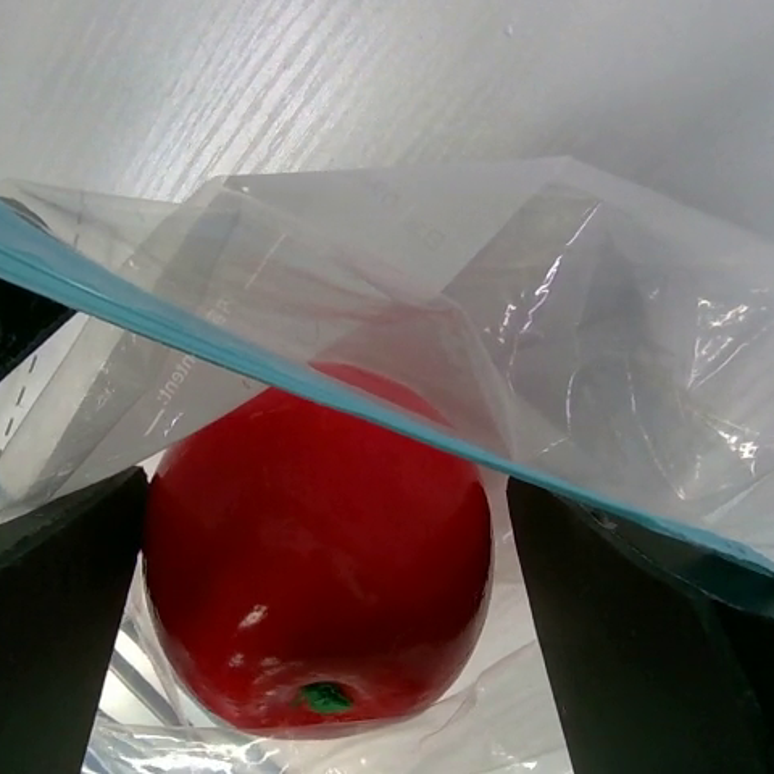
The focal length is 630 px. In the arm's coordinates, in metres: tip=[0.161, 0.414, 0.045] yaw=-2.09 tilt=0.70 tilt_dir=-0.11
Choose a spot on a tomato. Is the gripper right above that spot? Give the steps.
Tomato: at (316, 565)
Spot straight below the gripper: (324, 478)
Error right in the image ~ 0.012 m
Error up in the image ~ 0.000 m
Image right, in the arm's axes = (cos(yaw), sin(yaw)) = (cos(-2.09), sin(-2.09)) = (-0.496, -0.868)
Image up, in the arm's axes = (-sin(yaw), cos(yaw)) = (0.868, -0.496)
Move = error right * image right + error up * image up = 0.012 * (-0.496, -0.868) + 0.000 * (0.868, -0.496) = (-0.006, -0.010) m
Target = tip + move = (0.161, 0.414) + (-0.006, -0.010) = (0.155, 0.404) m
Distance to move = sqrt((-0.006)**2 + (-0.010)**2) = 0.012 m
Lined up (within 0.02 m)? 0.012 < 0.02, so yes
